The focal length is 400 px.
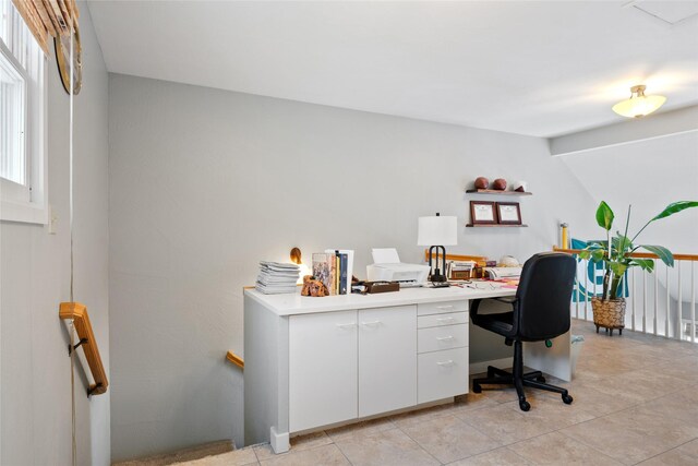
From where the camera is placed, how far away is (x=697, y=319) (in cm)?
688

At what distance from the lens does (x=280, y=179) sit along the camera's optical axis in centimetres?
376

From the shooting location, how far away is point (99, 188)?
2732 millimetres

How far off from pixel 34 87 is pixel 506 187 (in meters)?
4.83

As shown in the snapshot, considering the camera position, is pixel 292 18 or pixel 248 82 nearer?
pixel 292 18

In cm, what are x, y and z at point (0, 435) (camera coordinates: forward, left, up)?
(95, 84, -49)

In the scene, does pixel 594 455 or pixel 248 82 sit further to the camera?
pixel 248 82

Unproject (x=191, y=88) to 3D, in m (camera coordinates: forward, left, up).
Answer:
(3.41, 1.35, 1.24)

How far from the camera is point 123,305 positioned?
3.14 meters

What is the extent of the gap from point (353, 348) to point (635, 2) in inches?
99.0

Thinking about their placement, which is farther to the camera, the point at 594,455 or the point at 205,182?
the point at 205,182

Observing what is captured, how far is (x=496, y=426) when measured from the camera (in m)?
2.40

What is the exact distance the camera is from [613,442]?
2.20m

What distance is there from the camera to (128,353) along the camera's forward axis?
10.3ft

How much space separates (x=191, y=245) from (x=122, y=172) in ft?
2.53

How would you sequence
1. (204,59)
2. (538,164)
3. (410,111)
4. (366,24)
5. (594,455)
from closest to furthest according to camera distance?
(594,455) → (366,24) → (204,59) → (410,111) → (538,164)

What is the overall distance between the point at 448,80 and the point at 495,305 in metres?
1.93

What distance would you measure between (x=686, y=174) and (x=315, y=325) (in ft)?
16.5

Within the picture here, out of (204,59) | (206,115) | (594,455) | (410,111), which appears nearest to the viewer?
(594,455)

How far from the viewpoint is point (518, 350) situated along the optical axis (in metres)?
2.79

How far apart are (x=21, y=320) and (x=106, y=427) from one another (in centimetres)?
225

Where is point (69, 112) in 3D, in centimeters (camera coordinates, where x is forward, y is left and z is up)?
(184, 129, 55)

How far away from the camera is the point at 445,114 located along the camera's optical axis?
14.2ft
